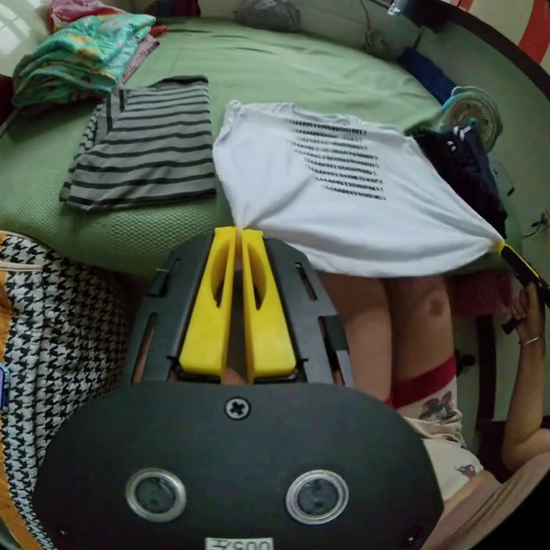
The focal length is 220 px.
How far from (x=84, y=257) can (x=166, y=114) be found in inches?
14.83

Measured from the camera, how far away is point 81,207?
28.5 centimetres

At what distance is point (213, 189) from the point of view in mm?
380

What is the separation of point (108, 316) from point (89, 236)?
27.7 centimetres

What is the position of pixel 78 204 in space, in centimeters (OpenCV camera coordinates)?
(-35.1, -11.7, 27.8)

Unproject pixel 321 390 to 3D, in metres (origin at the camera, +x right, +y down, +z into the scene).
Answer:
(0.014, 0.033, 0.059)

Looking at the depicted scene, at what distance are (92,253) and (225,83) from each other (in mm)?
615

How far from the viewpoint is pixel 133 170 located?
340 mm

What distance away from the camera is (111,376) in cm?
49.2

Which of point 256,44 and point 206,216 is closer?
point 206,216

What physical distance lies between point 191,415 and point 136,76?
0.949m

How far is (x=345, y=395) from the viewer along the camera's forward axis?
2.30 inches

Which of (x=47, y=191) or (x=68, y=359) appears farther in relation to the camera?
(x=68, y=359)

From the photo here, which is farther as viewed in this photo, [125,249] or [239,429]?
[125,249]

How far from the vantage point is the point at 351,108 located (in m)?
0.602

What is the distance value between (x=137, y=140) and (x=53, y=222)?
25.3 centimetres

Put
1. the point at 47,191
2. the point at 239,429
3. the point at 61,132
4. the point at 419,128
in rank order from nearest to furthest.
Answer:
the point at 239,429 < the point at 47,191 < the point at 61,132 < the point at 419,128

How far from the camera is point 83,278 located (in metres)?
0.387

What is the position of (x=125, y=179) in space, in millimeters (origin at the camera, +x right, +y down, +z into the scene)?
(-285, -178, 332)

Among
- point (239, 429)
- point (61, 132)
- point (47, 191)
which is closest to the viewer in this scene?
point (239, 429)

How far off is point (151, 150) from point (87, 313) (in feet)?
1.386

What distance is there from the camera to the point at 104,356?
465 millimetres

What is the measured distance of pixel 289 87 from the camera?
55.6 cm
